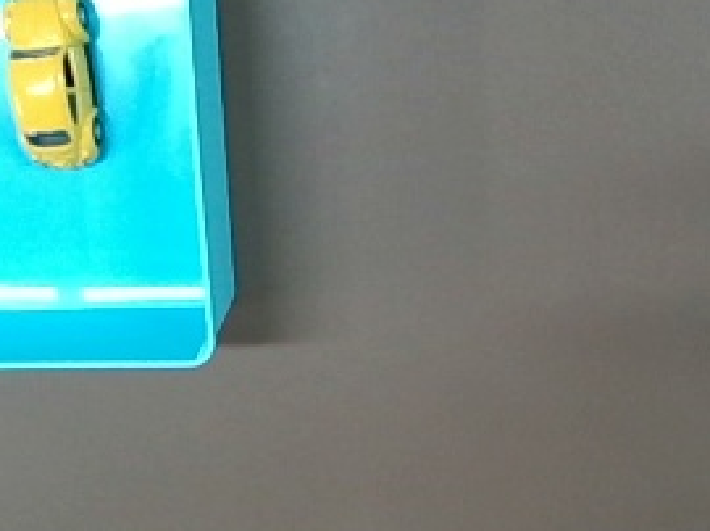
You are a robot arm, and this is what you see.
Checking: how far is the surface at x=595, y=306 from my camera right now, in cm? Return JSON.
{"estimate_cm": 63.9}
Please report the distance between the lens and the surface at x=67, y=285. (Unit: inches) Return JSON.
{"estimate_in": 26.3}
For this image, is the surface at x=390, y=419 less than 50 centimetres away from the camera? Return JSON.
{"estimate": false}
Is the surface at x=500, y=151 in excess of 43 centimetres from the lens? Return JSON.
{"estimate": true}
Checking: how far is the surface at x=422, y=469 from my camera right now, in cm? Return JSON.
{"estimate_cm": 67.0}
